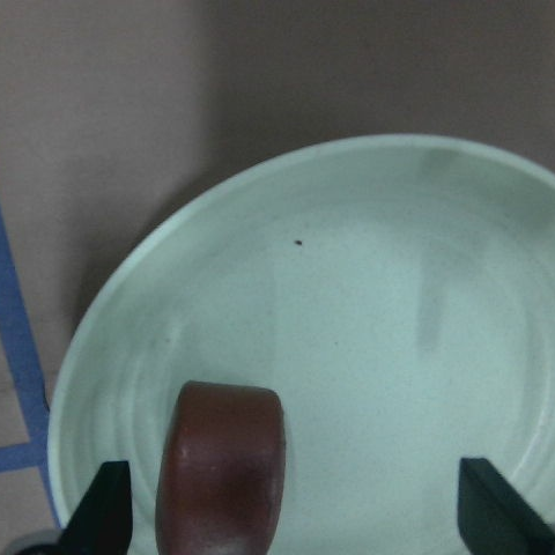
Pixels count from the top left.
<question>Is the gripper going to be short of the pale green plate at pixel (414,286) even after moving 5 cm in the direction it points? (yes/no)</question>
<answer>no</answer>
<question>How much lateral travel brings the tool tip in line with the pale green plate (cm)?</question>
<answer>Roughly 4.3 cm right for the pale green plate.</answer>
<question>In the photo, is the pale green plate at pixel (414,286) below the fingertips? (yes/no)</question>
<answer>No.</answer>
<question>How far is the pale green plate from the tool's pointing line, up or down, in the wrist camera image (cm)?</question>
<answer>5.3 cm up.</answer>
